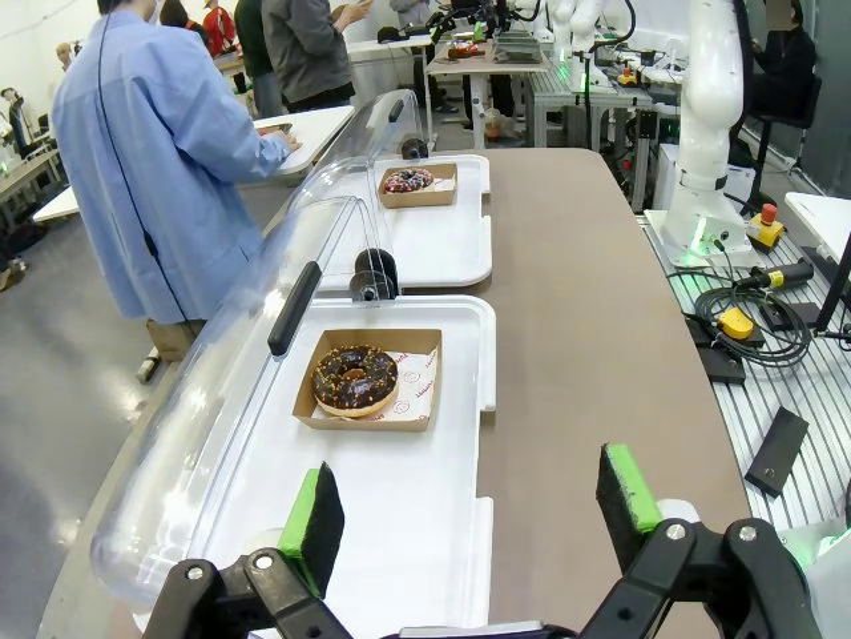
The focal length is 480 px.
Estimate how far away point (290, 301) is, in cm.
33.2
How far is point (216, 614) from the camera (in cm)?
8.7
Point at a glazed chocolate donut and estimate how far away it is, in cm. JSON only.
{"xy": [355, 378], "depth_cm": 50.5}
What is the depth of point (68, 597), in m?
1.076
